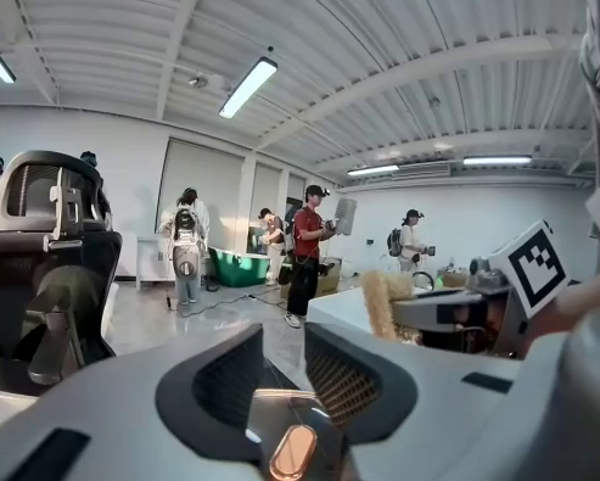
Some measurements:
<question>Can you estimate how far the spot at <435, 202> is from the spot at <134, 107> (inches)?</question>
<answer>243.8in</answer>
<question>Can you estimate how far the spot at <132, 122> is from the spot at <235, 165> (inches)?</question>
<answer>84.2in</answer>
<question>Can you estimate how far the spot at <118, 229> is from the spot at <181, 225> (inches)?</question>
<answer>59.0in</answer>
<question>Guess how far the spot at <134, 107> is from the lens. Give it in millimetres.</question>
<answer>1900mm</answer>
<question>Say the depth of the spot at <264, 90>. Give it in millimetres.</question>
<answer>2022mm</answer>
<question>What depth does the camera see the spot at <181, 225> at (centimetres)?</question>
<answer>186.5cm</answer>
